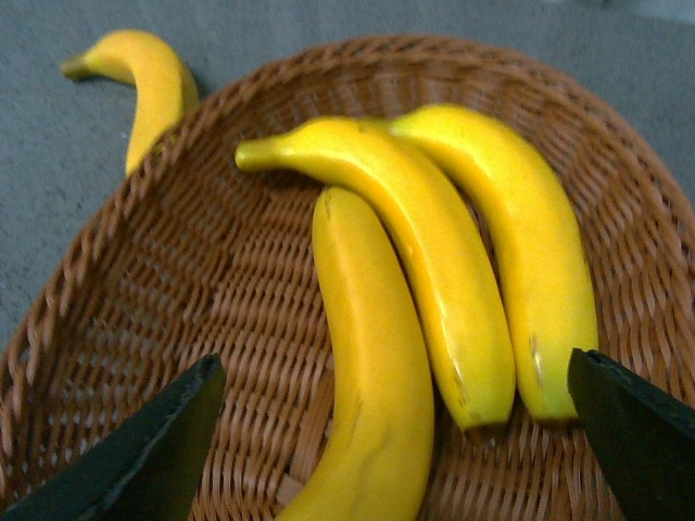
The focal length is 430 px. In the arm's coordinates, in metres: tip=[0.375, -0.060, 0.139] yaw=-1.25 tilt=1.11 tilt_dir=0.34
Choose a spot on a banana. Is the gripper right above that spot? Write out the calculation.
Banana: at (131, 56)
Where the gripper would land: (375, 435)
Gap right in the picture: about -0.167 m
Gap up in the picture: about 0.253 m
Picture right, in the arm's axes = (cos(yaw), sin(yaw)) = (cos(-1.25), sin(-1.25)) = (0.315, -0.949)
Picture up, in the arm's axes = (-sin(yaw), cos(yaw)) = (0.949, 0.315)
Move = gap right * picture right + gap up * picture up = -0.167 * (0.315, -0.949) + 0.253 * (0.949, 0.315) = (0.187, 0.238) m
Target = tip + move = (0.375, -0.060) + (0.187, 0.238) = (0.562, 0.178) m
Distance to move = sqrt(0.187^2 + 0.238^2) = 0.303 m
Lined up (within 0.02 m)? 0.303 >= 0.02, so no
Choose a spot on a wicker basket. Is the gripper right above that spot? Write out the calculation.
Wicker basket: at (191, 266)
Where the gripper would land: (375, 435)
Gap right in the picture: about -0.093 m
Gap up in the picture: about 0.087 m
Picture right, in the arm's axes = (cos(yaw), sin(yaw)) = (cos(-1.25), sin(-1.25)) = (0.315, -0.949)
Picture up, in the arm's axes = (-sin(yaw), cos(yaw)) = (0.949, 0.315)
Move = gap right * picture right + gap up * picture up = -0.093 * (0.315, -0.949) + 0.087 * (0.949, 0.315) = (0.053, 0.116) m
Target = tip + move = (0.375, -0.060) + (0.053, 0.116) = (0.428, 0.056) m
Distance to move = sqrt(0.053^2 + 0.116^2) = 0.128 m
Lined up (within 0.02 m)? 0.128 >= 0.02, so no
